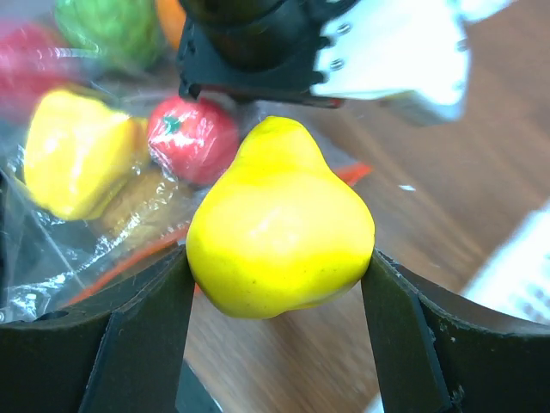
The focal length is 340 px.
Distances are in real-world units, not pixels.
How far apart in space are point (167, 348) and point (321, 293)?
5.4cm

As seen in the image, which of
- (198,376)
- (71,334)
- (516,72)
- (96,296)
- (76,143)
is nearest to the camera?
(71,334)

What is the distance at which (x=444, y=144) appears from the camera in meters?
0.292

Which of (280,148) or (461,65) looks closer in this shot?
(280,148)

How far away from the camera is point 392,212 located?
281 mm

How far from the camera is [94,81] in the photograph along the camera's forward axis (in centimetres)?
26.6

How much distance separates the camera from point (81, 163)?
22.2 cm

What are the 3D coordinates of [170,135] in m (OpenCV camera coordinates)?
(-0.075, -0.051, 0.226)

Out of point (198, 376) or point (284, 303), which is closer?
point (284, 303)

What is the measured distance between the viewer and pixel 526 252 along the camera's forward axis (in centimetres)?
27.0

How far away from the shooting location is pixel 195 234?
4.66 inches

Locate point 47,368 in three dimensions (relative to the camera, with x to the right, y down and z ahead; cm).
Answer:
(-3.8, 2.6, 5.5)

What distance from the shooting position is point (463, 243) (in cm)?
27.9

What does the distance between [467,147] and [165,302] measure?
285 millimetres

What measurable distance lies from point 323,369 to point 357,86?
8.12 inches

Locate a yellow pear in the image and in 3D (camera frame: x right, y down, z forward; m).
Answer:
(279, 216), at (-0.001, 0.001, 0.112)

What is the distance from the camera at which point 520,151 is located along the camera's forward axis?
0.292 meters

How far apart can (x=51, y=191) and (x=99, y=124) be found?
56 millimetres
